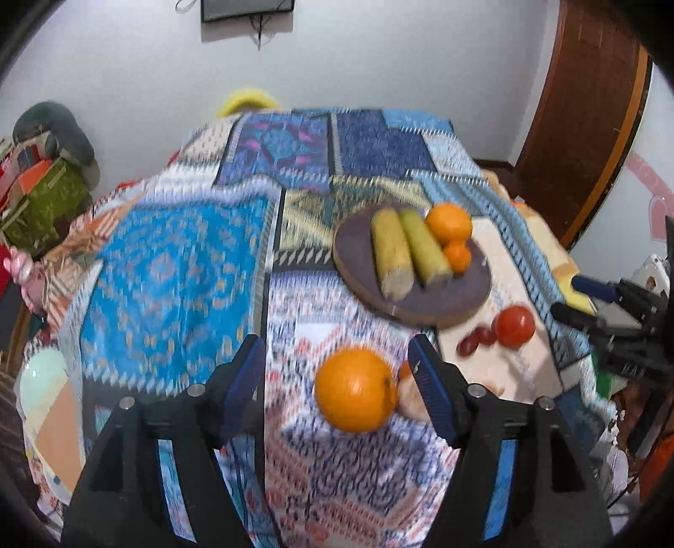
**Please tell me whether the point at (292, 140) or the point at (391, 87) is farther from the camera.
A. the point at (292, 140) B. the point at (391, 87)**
B. the point at (391, 87)

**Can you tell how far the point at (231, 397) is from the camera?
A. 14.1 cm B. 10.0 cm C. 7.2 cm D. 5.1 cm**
C. 7.2 cm

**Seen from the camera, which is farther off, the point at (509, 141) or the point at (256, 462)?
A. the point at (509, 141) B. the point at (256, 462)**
A. the point at (509, 141)

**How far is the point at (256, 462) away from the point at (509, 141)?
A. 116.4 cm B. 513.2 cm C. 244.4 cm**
C. 244.4 cm

